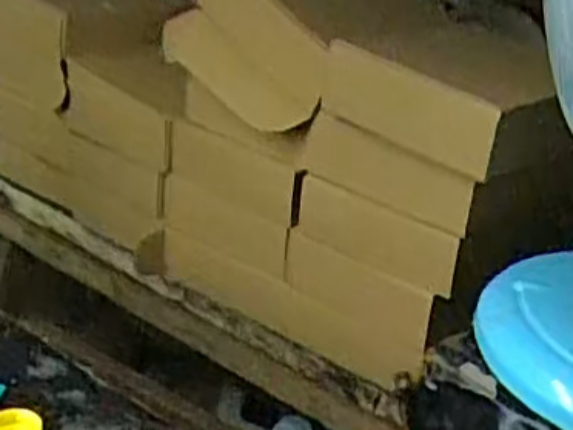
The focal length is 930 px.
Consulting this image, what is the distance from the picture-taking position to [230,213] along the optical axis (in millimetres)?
1129

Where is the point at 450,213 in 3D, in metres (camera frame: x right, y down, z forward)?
(0.168, -0.002, 0.939)

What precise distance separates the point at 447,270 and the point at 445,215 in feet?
0.311

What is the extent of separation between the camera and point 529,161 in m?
0.846

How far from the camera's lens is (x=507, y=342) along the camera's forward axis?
0.738 metres

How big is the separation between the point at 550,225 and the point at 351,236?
0.706 ft

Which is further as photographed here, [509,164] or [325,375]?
[325,375]

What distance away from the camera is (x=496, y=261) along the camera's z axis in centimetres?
93.5

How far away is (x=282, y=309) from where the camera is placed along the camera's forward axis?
1.156 meters

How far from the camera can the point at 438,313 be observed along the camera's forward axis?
3.087 ft

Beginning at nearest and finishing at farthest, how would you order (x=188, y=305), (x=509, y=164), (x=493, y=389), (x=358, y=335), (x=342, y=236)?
(x=493, y=389), (x=509, y=164), (x=342, y=236), (x=358, y=335), (x=188, y=305)

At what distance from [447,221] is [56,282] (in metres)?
0.780

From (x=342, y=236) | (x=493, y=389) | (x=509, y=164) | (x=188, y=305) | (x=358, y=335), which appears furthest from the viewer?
(x=188, y=305)

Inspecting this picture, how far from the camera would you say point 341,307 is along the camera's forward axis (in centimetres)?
110.7

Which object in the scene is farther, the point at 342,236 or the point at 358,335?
the point at 358,335

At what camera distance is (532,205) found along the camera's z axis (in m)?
0.892

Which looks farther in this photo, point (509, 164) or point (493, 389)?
point (509, 164)

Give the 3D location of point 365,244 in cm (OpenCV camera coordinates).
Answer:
(8.7, 3.2, 100.6)

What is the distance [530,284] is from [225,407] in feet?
2.392

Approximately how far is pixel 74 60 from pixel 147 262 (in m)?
0.324

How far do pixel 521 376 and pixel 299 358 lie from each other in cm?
43.2

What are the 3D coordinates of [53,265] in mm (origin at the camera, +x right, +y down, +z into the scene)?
(-354, 78, 1453)

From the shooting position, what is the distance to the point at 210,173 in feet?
3.701
